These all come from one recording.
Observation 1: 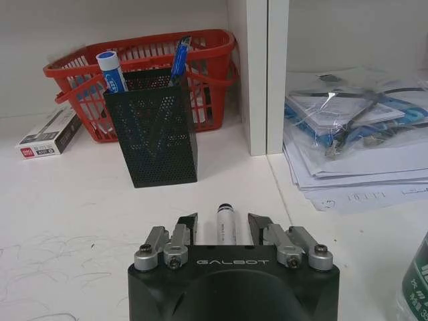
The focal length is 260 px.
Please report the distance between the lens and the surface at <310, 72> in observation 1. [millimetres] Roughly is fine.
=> 503mm.
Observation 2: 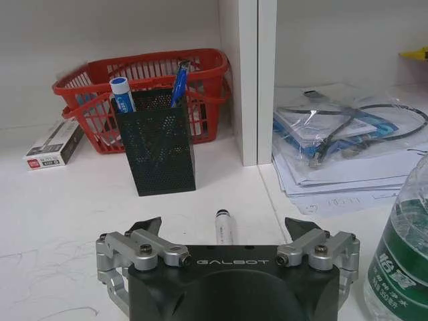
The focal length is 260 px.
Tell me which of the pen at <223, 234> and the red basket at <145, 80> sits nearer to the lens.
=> The pen.
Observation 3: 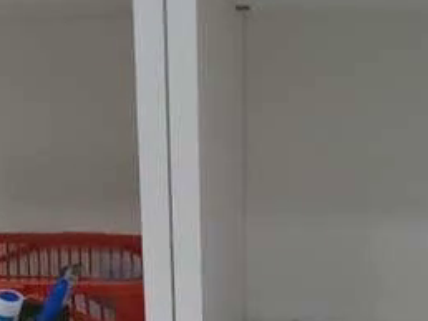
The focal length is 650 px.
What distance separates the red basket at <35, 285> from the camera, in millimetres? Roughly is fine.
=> 484mm.
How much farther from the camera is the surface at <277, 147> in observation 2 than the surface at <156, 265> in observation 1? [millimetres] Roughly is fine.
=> 241mm.
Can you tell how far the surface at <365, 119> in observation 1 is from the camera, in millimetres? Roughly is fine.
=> 299mm.
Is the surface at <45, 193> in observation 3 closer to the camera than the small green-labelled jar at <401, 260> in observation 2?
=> No.
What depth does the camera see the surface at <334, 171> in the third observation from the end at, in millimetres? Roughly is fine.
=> 259mm.
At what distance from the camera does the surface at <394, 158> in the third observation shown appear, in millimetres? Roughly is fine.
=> 620mm.
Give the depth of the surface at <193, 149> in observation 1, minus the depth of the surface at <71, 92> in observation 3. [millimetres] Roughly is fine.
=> -372mm.
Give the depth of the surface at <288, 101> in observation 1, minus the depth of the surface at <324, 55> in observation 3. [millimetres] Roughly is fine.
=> -283mm.
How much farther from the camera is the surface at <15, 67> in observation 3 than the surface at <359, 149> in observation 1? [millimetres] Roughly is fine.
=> 382mm.
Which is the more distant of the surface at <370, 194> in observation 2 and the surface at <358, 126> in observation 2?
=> The surface at <358, 126> in observation 2.
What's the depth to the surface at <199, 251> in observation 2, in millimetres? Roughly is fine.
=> 134mm.
